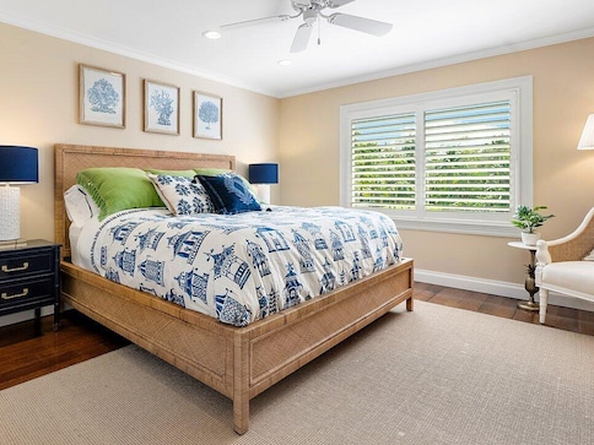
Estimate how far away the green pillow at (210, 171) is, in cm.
383.7
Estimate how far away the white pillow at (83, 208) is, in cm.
314.6
